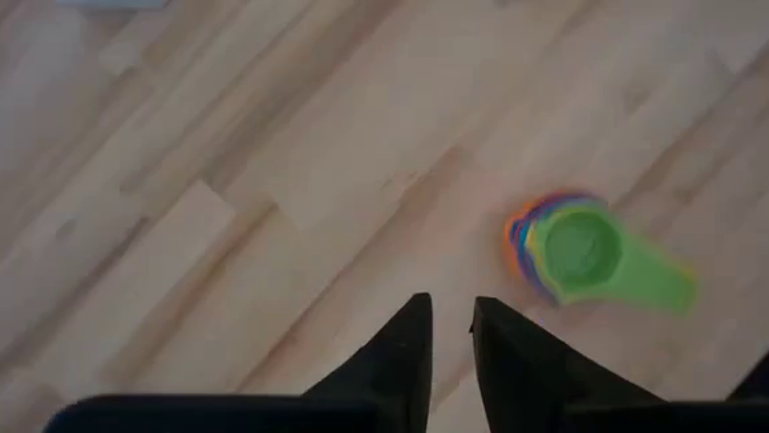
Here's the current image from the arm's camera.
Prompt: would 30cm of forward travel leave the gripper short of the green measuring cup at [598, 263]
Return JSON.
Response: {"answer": false}

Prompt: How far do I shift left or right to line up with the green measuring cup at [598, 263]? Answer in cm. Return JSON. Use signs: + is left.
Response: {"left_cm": -11.8}

